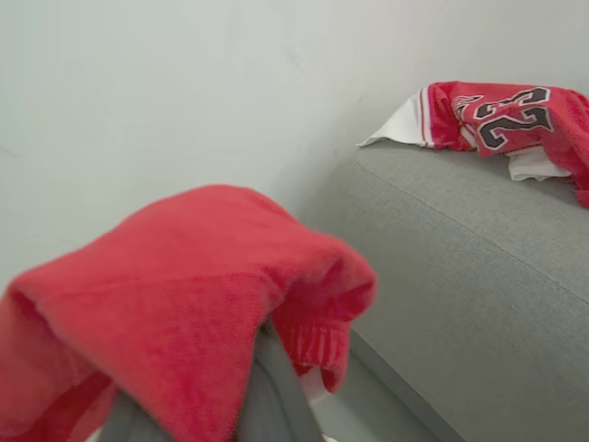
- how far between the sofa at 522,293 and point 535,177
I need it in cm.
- 16.7 cm
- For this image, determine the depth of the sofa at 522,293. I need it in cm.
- 50.6 cm
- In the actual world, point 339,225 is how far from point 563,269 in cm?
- 26.7 cm
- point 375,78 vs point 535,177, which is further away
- point 375,78
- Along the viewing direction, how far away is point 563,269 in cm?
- 50.2 cm
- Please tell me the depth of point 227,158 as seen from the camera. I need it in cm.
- 70.8 cm
